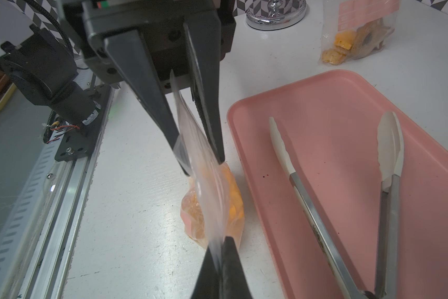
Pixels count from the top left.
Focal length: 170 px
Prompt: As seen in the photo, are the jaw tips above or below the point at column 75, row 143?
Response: below

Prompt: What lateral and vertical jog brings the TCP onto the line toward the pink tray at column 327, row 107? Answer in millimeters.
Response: 205 mm to the right / 9 mm up

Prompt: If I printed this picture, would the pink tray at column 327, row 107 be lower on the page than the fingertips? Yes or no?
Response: no

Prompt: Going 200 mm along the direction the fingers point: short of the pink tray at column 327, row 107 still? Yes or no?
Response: yes

